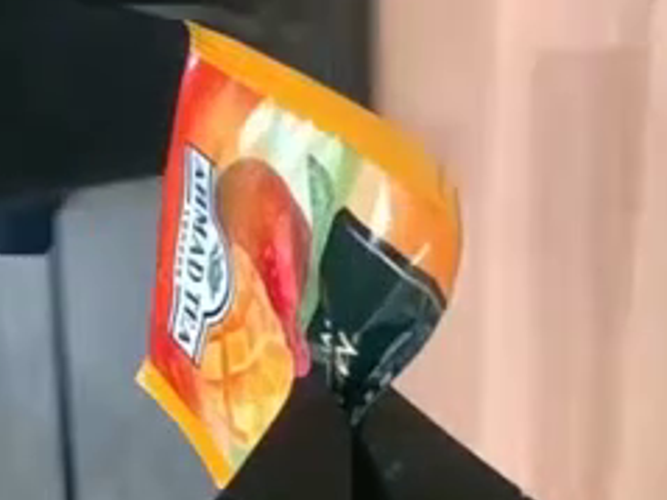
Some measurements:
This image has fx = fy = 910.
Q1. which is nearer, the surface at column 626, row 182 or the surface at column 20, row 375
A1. The surface at column 626, row 182

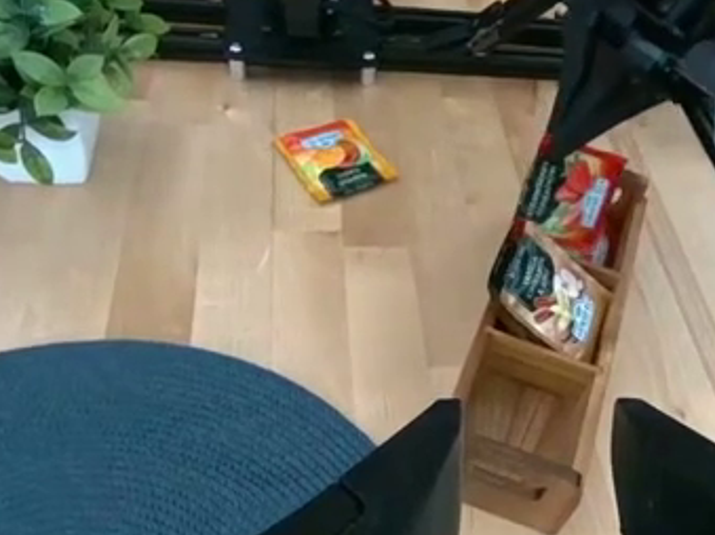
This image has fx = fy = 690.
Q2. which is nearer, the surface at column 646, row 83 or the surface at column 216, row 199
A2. The surface at column 646, row 83

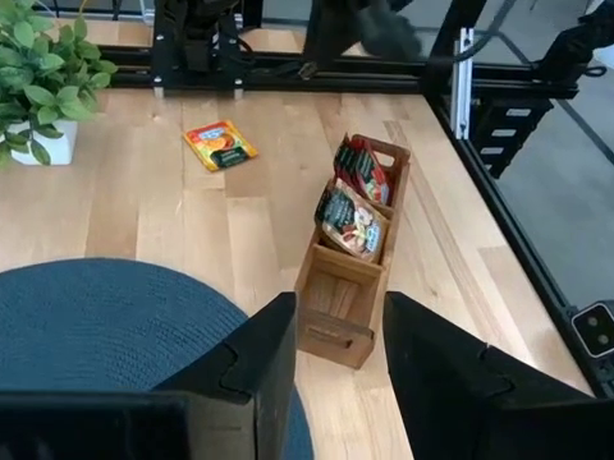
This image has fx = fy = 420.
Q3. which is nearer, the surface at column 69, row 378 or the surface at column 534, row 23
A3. The surface at column 69, row 378

